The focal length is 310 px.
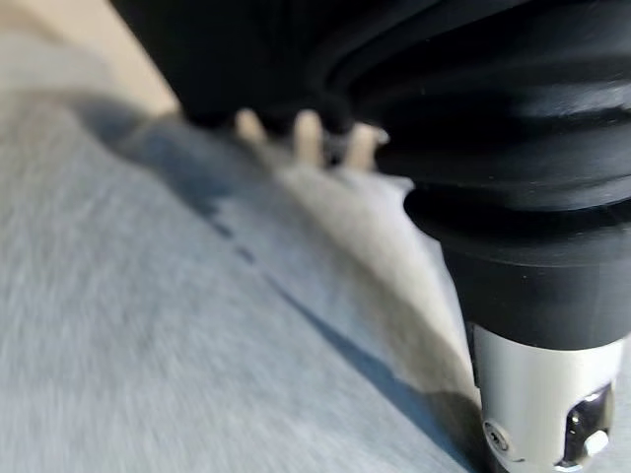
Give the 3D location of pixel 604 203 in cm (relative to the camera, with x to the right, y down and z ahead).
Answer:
(5.8, -1.0, 6.4)

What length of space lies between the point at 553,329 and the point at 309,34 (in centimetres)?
10.1

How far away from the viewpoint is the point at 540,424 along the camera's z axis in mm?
106

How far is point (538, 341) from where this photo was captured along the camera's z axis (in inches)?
3.59

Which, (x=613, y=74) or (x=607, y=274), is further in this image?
(x=607, y=274)

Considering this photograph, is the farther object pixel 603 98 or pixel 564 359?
pixel 564 359

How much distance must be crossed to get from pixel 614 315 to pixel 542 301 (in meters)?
0.02

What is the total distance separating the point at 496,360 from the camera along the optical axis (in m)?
0.10

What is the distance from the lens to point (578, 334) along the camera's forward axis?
8.6 cm

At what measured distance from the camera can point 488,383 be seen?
0.371 feet

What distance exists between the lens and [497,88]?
0.06 metres

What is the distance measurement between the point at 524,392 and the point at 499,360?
1.3 centimetres

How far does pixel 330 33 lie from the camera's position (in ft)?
0.23

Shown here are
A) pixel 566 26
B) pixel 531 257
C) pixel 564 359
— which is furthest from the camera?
pixel 564 359

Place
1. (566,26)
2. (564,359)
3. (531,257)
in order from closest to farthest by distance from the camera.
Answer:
1. (566,26)
2. (531,257)
3. (564,359)

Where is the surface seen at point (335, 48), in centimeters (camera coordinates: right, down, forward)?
(0.3, -4.6, 7.0)

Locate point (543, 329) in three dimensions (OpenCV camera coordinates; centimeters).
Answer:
(6.3, 2.1, 8.8)

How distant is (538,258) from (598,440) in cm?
9.3

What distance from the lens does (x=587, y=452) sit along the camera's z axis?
0.11m

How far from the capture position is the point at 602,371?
0.307ft

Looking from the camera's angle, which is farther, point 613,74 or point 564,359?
point 564,359

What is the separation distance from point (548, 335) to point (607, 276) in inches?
0.88

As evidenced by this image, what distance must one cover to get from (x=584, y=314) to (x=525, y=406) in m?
0.04
